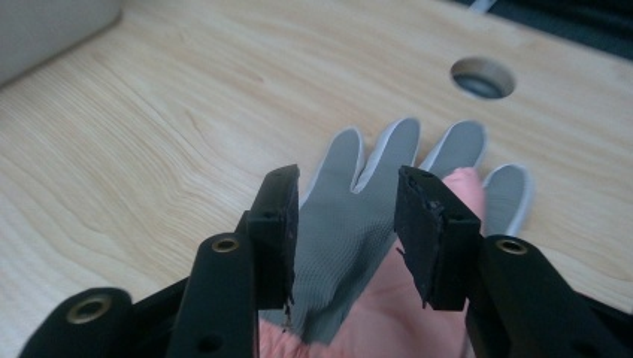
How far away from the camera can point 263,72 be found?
261 mm

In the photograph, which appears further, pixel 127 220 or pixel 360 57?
pixel 360 57

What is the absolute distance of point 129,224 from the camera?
0.629ft

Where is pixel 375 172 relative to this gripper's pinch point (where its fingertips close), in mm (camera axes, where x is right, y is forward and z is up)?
(24, 66, 10)

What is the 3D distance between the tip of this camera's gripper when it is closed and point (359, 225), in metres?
0.05

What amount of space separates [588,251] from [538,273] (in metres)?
0.17

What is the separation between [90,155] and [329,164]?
0.539 ft

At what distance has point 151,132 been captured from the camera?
0.23 metres

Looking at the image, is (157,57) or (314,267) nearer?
(314,267)

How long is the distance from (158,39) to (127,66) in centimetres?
4.0

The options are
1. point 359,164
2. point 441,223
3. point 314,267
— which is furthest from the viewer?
point 359,164

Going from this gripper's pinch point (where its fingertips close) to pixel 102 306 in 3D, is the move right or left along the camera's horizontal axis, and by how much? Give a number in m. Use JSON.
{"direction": "left", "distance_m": 0.046}

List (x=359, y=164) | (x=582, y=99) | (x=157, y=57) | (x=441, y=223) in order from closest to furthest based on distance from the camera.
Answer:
(x=441, y=223) < (x=359, y=164) < (x=582, y=99) < (x=157, y=57)

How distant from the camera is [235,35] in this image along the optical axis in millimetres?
288

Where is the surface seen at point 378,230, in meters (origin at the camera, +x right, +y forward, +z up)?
(0.031, 0.160, -0.026)

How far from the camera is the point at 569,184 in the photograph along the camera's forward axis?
0.665 feet

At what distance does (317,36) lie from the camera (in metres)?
0.28

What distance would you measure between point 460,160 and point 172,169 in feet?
0.58

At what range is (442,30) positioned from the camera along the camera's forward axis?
0.29 metres

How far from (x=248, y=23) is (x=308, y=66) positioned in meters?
0.08

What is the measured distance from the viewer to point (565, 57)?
267 mm

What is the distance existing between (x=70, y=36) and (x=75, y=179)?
144 millimetres

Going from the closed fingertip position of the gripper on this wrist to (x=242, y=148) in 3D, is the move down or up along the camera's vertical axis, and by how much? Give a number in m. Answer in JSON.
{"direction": "up", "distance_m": 0.027}

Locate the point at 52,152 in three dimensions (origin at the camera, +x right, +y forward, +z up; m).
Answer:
(-0.180, 0.220, 0.018)

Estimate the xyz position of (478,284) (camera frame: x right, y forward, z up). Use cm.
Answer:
(3.6, 7.1, -2.3)

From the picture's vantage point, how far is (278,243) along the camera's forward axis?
7.5 centimetres

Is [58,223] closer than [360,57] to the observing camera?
Yes
